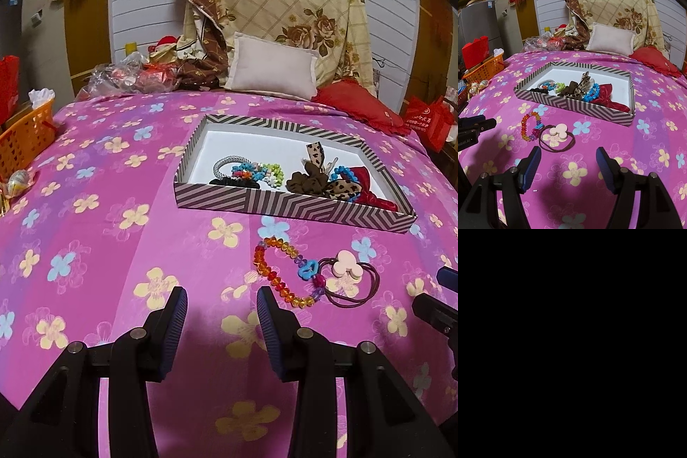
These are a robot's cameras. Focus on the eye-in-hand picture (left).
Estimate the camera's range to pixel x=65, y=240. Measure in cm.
Roughly 21 cm

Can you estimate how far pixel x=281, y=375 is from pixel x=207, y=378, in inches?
Roughly 4 in

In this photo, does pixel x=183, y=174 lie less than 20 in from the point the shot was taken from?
Yes

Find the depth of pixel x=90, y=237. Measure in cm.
Roughly 21 cm

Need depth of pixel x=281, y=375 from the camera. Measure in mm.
Roughly 64 mm

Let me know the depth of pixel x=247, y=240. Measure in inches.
Roughly 9 in

